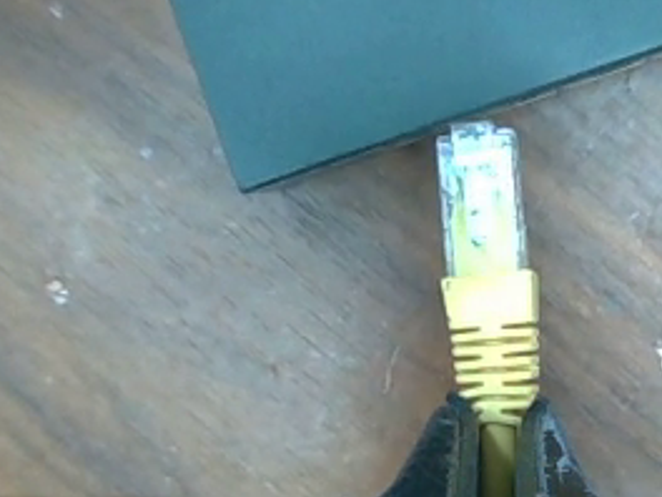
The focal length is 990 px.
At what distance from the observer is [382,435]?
17.2 centimetres

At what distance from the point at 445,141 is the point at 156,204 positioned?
0.184 ft

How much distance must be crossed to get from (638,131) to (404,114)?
45 millimetres

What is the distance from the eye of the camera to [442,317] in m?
0.169

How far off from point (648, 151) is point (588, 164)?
0.010 meters

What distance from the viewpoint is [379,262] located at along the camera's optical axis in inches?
6.69

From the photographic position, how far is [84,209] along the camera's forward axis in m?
0.178

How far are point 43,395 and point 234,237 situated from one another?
44mm

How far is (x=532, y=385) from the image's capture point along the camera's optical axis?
13.8 centimetres

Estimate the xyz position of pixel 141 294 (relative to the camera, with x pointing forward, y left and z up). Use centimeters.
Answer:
(17.7, 3.2, -0.8)

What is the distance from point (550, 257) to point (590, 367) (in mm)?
20

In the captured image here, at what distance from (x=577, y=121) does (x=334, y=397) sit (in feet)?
0.207

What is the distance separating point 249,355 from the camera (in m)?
0.175

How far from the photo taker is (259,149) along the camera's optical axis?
146 millimetres

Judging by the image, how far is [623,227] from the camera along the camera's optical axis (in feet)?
0.534

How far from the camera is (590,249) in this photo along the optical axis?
16.4 cm

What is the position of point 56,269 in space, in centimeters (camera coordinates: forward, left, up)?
(17.9, 4.6, -0.4)

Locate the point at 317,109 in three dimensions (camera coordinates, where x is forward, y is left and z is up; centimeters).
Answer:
(14.4, 0.2, 2.0)
